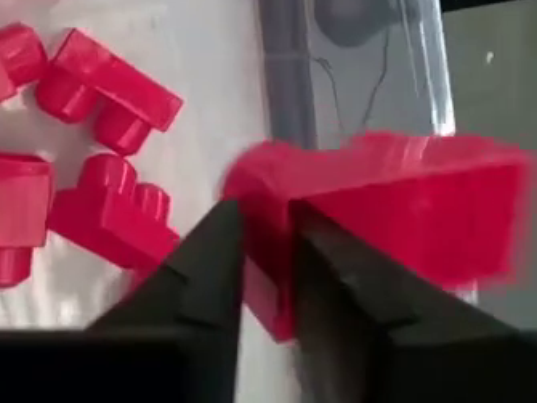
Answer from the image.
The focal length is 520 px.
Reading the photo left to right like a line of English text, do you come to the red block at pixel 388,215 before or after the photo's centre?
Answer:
After.
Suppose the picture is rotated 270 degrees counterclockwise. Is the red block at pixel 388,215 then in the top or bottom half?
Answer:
Bottom.
